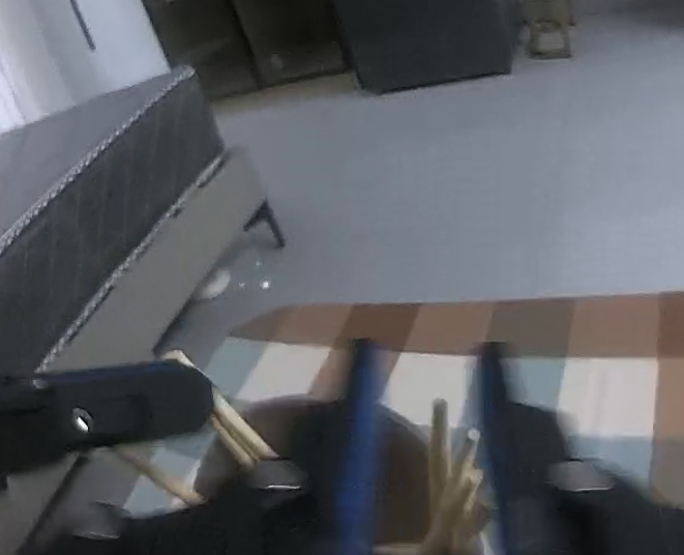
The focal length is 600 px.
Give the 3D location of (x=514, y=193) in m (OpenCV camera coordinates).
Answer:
(0.349, -0.168, 1.167)

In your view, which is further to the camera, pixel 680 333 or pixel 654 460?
pixel 680 333

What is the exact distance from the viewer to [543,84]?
1.51 meters

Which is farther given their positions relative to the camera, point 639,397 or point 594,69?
point 594,69

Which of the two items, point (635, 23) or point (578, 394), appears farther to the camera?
point (635, 23)

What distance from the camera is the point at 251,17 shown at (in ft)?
6.30

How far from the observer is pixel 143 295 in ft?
3.15

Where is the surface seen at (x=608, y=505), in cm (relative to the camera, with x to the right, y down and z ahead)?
(3.7, 3.4, 7.5)

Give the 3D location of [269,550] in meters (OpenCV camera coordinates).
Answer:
(-0.010, 0.036, 0.072)

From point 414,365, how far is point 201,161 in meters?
0.81

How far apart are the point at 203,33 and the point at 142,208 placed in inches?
51.64

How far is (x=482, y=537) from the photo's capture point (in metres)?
0.15

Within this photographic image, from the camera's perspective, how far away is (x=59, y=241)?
828 mm

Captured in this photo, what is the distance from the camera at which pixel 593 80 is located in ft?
4.72

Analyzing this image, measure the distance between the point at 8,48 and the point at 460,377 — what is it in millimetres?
2596

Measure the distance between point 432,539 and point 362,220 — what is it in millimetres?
1136

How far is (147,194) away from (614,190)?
865 mm

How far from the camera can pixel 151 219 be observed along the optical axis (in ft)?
3.29

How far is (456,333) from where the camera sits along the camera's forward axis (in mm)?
440

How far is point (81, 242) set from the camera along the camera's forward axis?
86.6 centimetres

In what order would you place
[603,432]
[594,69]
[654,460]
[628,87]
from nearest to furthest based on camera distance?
[654,460]
[603,432]
[628,87]
[594,69]

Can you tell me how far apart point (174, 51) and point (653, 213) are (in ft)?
6.07

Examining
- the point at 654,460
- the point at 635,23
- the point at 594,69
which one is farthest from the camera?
the point at 635,23
